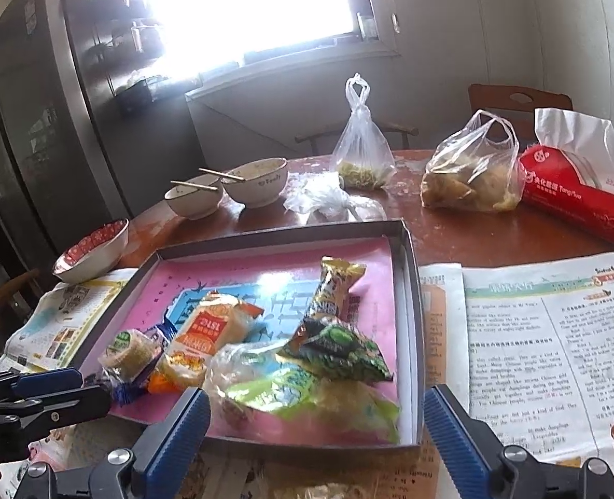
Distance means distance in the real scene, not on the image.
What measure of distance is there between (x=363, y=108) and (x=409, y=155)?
0.22 meters

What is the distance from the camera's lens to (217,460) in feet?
0.56

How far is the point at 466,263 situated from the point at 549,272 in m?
0.09

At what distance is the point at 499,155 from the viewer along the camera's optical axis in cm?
34.3

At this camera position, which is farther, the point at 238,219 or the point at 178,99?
the point at 178,99

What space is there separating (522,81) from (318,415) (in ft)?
4.73

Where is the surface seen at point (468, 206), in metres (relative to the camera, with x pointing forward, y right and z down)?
(0.373, 0.205, -0.062)

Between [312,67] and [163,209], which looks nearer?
[163,209]

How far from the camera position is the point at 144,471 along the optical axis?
5.9 cm

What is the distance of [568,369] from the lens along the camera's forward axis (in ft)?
0.53

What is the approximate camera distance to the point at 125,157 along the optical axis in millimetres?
926

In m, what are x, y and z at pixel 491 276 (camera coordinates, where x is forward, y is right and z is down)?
(0.265, 0.174, 0.019)

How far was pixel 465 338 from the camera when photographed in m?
0.21

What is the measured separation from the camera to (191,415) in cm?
9.1

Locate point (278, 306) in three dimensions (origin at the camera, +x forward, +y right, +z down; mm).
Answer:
(278, -26, 50)

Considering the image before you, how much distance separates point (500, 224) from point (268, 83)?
116.5 cm

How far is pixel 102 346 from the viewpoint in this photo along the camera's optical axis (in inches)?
10.65

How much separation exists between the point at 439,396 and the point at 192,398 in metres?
0.09

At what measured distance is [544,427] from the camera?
0.14 m

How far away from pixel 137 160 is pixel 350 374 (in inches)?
43.46

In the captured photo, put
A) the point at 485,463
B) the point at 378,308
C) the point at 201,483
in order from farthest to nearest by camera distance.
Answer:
the point at 378,308
the point at 201,483
the point at 485,463

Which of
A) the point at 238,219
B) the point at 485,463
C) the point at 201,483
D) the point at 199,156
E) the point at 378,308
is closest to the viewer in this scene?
the point at 485,463

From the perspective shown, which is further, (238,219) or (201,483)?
(238,219)
